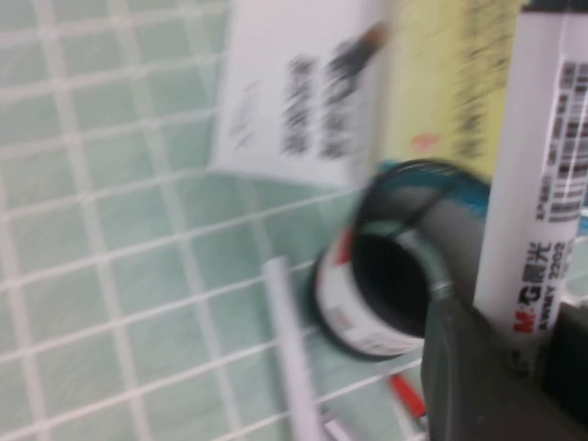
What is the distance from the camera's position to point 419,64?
15.56 inches

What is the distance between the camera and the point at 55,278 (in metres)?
0.313

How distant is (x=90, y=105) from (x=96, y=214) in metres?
0.074

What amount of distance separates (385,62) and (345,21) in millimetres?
44

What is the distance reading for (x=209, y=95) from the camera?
1.220 ft

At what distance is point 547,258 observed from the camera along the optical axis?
0.095 m

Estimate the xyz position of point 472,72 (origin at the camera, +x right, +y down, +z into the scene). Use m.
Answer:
(0.131, -0.111, 0.399)

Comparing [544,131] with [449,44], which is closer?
[544,131]

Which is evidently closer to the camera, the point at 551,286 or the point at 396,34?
the point at 551,286

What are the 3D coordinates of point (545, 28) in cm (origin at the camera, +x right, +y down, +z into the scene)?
(3.7, -2.9, 8.1)

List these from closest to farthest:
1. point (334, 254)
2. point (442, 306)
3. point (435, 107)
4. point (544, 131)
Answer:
point (544, 131) < point (442, 306) < point (334, 254) < point (435, 107)

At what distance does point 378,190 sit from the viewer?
11.44 inches

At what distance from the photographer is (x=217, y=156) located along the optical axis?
35.8 centimetres

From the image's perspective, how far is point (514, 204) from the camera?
93 mm

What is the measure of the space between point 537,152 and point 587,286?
34.3 centimetres

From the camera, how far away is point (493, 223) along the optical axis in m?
0.099

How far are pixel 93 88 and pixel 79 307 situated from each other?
0.462ft

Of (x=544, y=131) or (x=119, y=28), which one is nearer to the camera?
(x=544, y=131)

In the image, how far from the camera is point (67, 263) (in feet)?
1.040

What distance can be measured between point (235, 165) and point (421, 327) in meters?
0.162

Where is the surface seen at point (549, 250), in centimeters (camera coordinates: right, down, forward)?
(4.4, 0.4, 9.5)

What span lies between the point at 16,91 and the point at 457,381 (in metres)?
0.344

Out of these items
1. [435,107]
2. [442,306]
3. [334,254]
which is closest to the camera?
[442,306]
